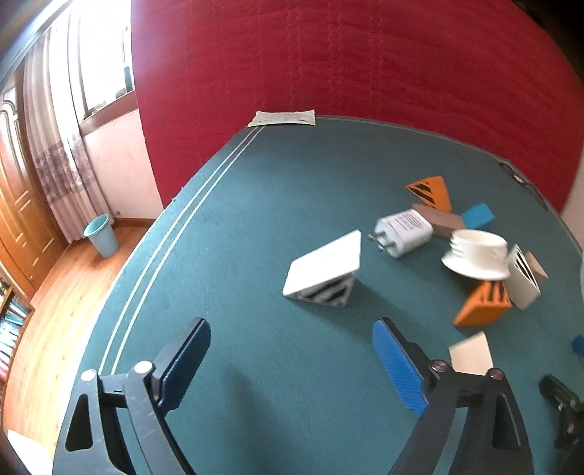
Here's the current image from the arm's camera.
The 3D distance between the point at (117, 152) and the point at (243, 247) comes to 154.6 cm.
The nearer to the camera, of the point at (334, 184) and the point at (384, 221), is the point at (384, 221).
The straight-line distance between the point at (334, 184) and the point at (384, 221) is 10.1 cm.
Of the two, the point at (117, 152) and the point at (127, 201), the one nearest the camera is the point at (117, 152).
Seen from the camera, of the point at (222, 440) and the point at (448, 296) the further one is the point at (448, 296).
